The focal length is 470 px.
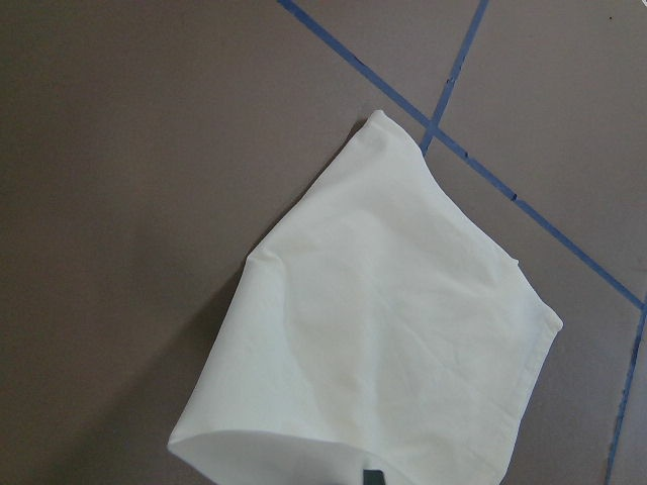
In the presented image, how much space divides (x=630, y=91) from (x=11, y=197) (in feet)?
2.347

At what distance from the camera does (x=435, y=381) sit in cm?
43.0

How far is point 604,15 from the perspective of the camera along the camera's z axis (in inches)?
24.16

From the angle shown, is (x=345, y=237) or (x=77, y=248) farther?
(x=345, y=237)

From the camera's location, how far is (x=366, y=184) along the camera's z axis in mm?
406

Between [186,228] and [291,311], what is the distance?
10.1cm

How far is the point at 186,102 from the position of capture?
346 millimetres

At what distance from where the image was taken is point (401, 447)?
0.408 m

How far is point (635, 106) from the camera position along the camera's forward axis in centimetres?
63.1

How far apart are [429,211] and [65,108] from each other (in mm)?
304

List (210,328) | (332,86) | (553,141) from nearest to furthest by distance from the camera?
(210,328) < (332,86) < (553,141)

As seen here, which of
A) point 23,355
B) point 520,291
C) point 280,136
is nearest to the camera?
point 23,355

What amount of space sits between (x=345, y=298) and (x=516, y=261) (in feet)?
0.684

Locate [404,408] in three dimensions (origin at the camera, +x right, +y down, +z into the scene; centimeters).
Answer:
(7.1, 14.3, 41.2)

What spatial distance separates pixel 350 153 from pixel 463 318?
193 millimetres

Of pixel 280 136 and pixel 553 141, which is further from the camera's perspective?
pixel 553 141

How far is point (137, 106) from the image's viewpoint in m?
0.330

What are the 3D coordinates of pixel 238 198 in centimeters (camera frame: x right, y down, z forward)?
(-6.5, -3.6, 35.8)

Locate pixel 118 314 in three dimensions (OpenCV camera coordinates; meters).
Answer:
(-0.137, 0.046, 0.314)

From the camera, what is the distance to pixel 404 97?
44.1 cm

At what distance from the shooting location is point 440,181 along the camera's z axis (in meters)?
0.455

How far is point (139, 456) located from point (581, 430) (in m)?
0.469

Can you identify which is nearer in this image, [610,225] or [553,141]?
[553,141]
